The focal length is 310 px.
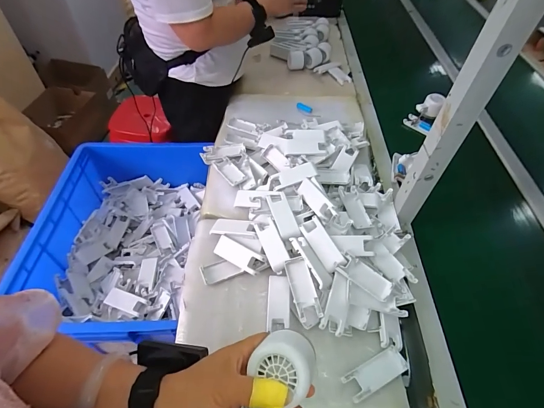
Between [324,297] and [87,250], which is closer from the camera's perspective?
[324,297]

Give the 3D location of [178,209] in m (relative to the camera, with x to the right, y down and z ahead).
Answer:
(-0.272, 0.016, 0.911)

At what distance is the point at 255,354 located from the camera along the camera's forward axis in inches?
11.02

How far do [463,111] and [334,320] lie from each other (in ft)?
1.243

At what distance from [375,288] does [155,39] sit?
30.11 inches

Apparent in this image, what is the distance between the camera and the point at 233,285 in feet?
1.850

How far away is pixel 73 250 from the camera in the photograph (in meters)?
0.764

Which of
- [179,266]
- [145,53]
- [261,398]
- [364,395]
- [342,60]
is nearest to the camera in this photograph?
[261,398]

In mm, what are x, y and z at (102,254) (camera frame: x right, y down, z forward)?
(-442, 131, 808)

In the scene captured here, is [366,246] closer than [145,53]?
Yes

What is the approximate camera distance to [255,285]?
56.3 cm

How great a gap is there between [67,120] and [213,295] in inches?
65.03

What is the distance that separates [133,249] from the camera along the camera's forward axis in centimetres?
81.1

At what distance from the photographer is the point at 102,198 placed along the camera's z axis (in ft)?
3.111

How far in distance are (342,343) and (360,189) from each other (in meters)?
0.325

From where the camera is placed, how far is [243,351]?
1.009 feet

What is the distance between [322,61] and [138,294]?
36.41 inches

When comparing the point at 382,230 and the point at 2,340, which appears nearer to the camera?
the point at 2,340

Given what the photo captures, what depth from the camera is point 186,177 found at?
948mm

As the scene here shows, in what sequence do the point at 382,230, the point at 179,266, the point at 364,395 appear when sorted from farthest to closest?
the point at 179,266 > the point at 382,230 > the point at 364,395

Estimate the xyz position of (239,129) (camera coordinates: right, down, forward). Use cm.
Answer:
(-8.7, -20.2, 84.5)

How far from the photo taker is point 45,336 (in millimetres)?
305

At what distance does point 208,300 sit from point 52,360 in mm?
267
